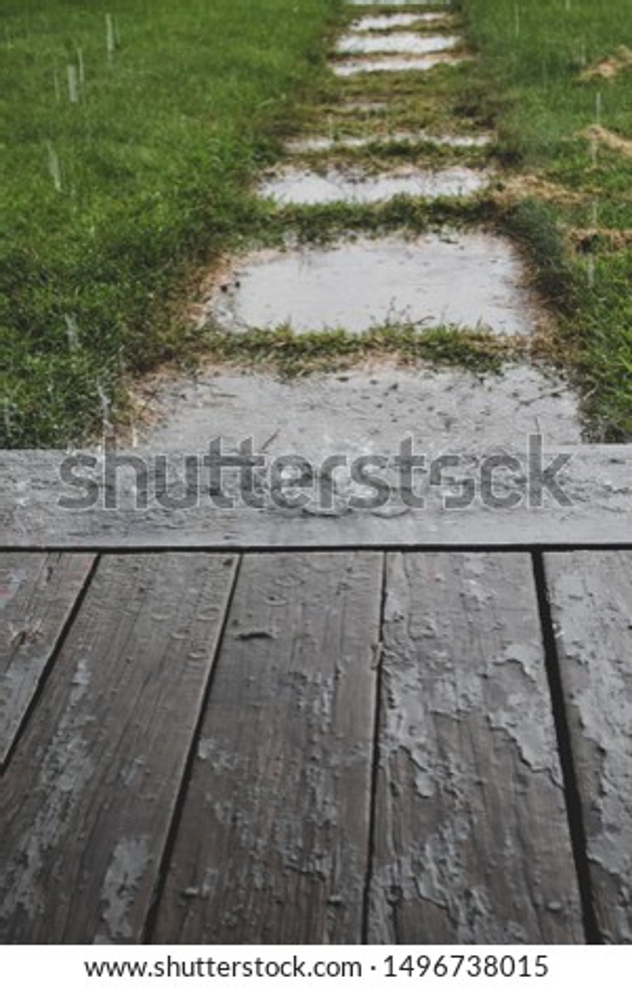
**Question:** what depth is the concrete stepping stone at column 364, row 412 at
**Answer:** 2588 millimetres

